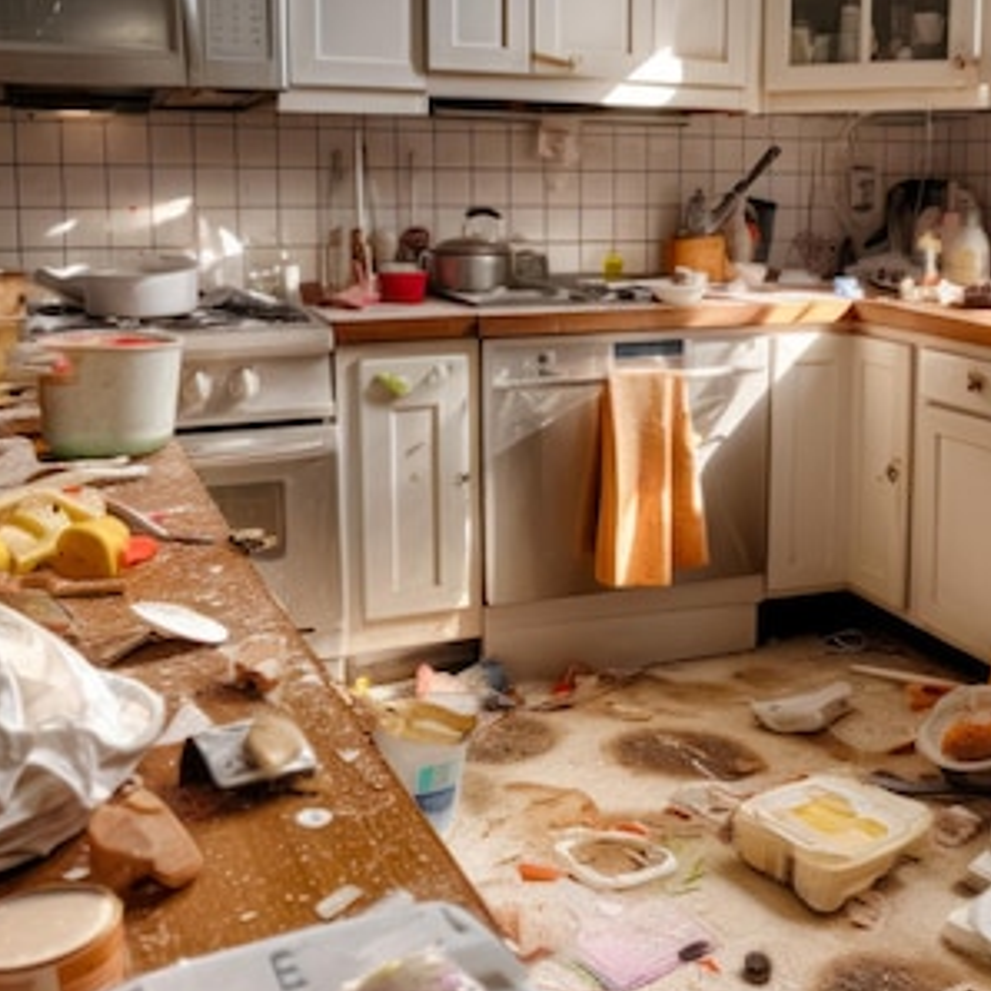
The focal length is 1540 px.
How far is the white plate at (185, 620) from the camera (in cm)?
143.7
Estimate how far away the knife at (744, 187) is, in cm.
416.4
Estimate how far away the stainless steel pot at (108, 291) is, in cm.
332.4
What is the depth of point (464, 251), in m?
3.753
